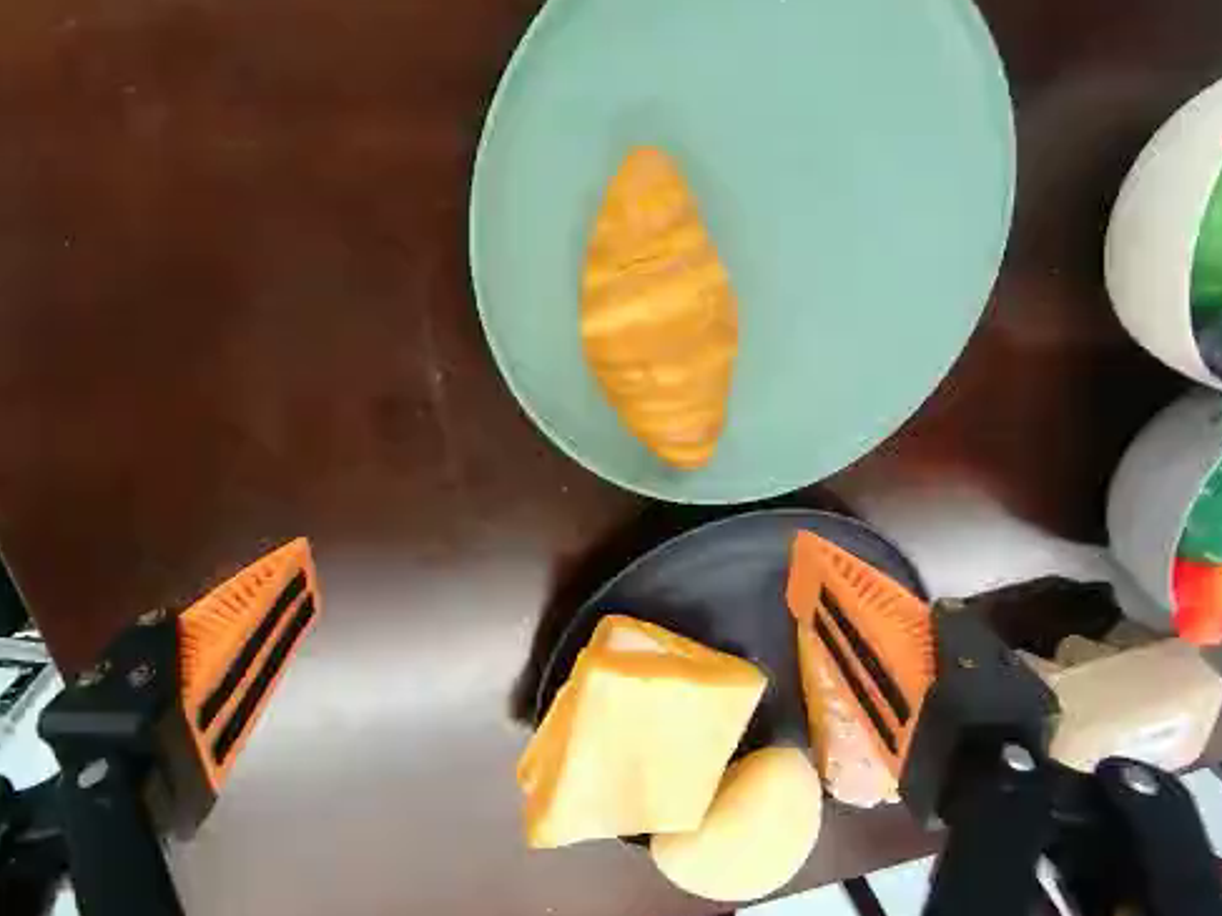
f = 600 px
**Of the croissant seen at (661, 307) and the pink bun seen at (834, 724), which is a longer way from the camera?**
The pink bun.

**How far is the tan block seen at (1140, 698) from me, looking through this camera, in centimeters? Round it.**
36cm.

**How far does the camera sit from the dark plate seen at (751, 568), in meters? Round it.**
0.35m.

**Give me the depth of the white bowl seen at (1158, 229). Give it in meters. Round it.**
0.27m.

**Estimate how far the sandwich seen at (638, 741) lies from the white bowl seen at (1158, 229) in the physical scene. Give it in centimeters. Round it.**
35cm.

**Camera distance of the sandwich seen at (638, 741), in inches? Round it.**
12in.

